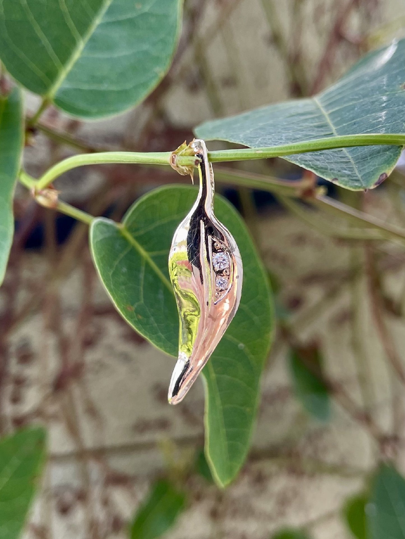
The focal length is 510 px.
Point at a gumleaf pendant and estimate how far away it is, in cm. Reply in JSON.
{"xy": [202, 282], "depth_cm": 6.5}
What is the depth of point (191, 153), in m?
0.066
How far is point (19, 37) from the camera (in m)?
0.094
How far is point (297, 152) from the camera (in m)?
0.063
